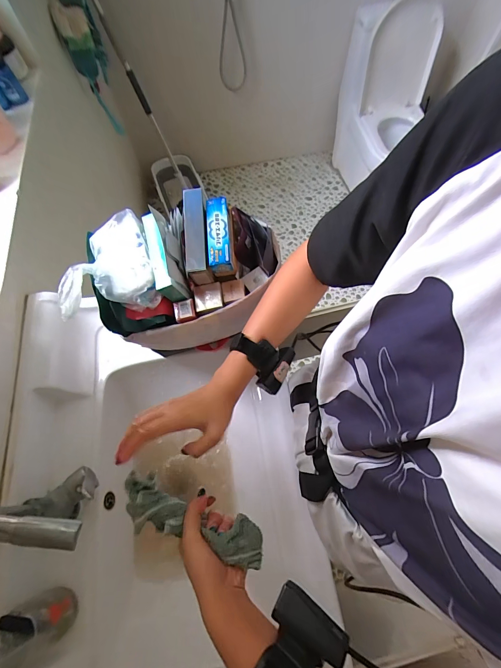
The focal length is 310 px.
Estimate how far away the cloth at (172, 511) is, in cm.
36.1
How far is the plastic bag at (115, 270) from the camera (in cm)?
43.3
